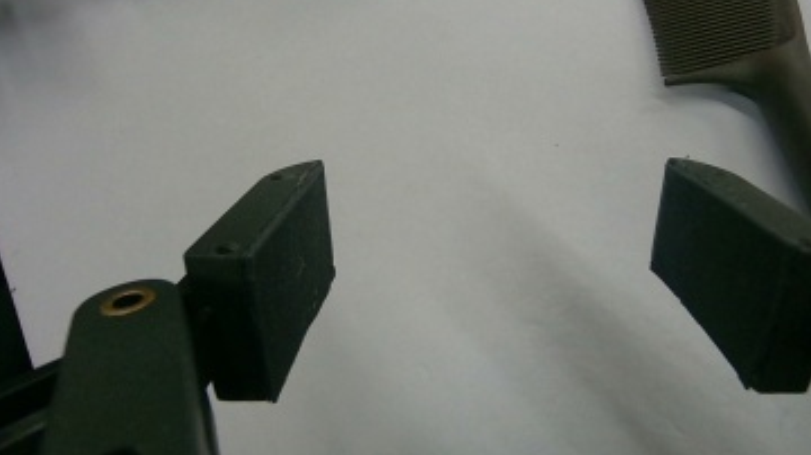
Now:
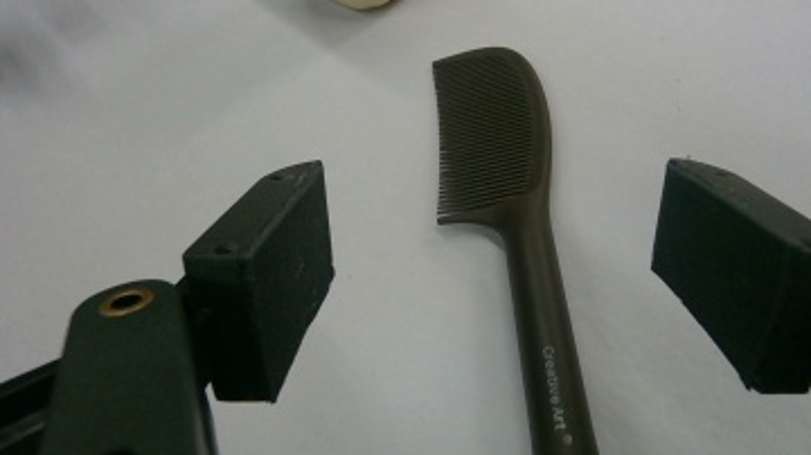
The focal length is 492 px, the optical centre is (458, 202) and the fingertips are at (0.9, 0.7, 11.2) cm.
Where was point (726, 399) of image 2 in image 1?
out of view
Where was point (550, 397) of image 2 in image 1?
out of view
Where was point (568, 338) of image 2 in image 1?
out of view
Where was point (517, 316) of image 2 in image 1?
[800, 172]
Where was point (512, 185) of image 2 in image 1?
[754, 41]
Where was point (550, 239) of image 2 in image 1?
out of view
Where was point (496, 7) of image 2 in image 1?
out of view
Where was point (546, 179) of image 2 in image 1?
[800, 29]
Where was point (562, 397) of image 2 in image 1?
out of view
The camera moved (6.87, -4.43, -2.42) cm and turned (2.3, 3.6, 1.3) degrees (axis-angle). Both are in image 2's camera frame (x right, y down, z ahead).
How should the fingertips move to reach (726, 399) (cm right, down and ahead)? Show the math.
In image 1: out of view, so can't triangulate
Depth ≈ 15.0 cm
Right of the camera ≈ 8.3 cm
Down from the camera ≈ 6.1 cm
Offset = (right, down, depth) − fingertips = (8.3, 6.1, 15.0) − (0.9, 0.7, 11.2) = (7.4, 5.4, 3.8) cm
Is that point where the fingertips would close? no
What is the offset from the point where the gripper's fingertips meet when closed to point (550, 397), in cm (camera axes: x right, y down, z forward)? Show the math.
In image 1: out of view, so can't triangulate
Depth ≈ 14.4 cm
Right of the camera = (x − centre x) × depth / focal length = (550 − 458) × 14.4 / 492 = 2.7 cm
Down from the camera = (y − centre y) × depth / focal length = (397 − 202) × 14.4 / 492 = 5.7 cm
Offset = (right, down, depth) − fingertips = (2.7, 5.7, 14.4) − (0.9, 0.7, 11.2) = (1.8, 5.0, 3.2) cm
Is that point where the fingertips would close? no
